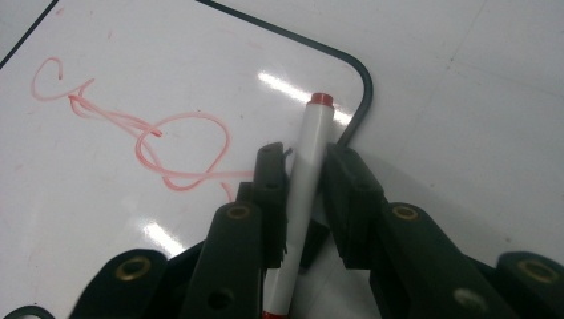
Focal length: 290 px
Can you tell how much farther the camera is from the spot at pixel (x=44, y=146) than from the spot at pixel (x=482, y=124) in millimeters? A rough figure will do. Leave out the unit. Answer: 42
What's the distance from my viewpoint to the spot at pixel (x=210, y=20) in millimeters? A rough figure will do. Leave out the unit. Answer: 147
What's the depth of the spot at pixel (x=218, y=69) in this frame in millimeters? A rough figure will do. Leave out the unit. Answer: 136
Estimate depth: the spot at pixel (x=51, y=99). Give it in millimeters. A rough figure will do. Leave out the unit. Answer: 158
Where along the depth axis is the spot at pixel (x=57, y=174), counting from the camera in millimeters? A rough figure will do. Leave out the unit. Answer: 141
